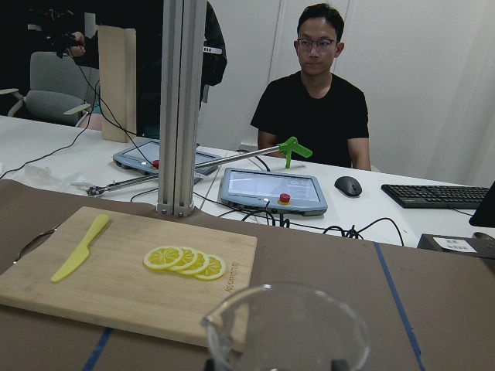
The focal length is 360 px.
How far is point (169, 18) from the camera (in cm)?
55.6
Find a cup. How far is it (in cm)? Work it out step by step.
Pixel: (288, 326)
Edges: (205, 326), (366, 326)
Apparent size = 366 - 205 = 161 px
Physical size ~ 8.8 cm
Distance from the camera = focal length * physical size / apparent size = 360 * 8.8 / 161 = 19.7 cm
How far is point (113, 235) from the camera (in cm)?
59.2
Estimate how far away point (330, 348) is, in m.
0.20
